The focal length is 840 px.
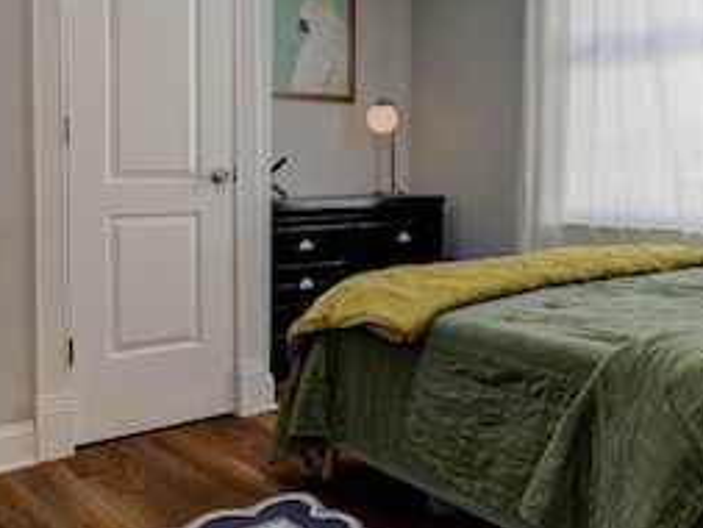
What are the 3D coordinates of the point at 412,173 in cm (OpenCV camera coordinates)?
(36, -52, 477)

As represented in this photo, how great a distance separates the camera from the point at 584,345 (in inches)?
72.6

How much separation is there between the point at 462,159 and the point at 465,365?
8.26 ft

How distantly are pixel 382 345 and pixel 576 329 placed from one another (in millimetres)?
575

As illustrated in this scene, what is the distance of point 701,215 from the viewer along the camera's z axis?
334 centimetres

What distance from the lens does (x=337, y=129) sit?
14.6ft

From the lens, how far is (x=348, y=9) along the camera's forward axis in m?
4.40

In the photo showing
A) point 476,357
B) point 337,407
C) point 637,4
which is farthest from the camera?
point 637,4

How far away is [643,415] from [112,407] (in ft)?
6.54

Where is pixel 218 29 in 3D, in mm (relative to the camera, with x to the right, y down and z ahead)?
(-496, -892, 3175)

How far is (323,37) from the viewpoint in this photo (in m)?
4.32

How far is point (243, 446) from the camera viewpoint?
2996 mm

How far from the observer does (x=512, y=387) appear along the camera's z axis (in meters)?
1.95

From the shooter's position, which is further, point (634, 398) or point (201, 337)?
point (201, 337)

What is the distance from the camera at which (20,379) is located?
9.34 ft

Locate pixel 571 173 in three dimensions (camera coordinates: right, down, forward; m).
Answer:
(1.02, -0.42, 3.82)

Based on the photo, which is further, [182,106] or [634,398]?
[182,106]

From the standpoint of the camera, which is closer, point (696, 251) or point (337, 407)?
point (337, 407)

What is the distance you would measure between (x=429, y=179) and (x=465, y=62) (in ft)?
2.22

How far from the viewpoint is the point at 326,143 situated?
4410mm

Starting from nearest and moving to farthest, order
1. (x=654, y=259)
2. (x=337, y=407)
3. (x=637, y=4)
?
(x=337, y=407), (x=654, y=259), (x=637, y=4)

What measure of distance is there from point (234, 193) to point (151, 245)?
0.39m

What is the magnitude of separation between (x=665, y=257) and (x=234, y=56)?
5.84ft
